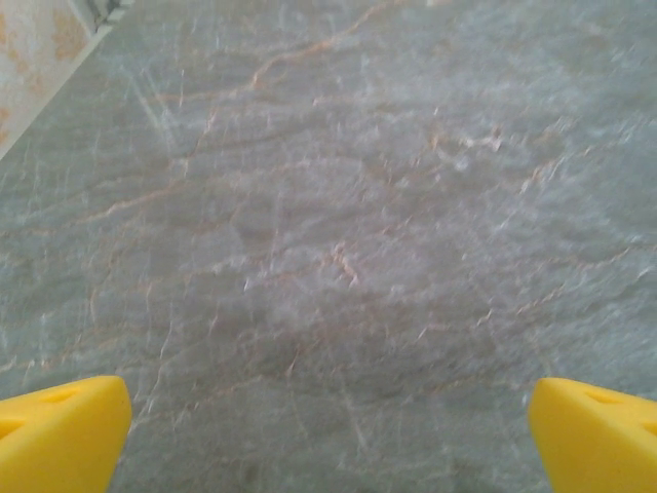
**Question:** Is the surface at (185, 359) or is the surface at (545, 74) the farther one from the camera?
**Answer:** surface at (545, 74)

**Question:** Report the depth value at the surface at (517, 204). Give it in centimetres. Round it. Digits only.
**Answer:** 19

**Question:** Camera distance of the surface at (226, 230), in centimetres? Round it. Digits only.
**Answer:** 20

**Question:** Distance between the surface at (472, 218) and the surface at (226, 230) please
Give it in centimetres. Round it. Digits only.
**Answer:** 12

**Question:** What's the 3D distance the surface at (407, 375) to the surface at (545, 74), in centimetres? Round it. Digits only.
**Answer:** 21

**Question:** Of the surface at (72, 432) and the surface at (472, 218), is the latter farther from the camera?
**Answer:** Yes

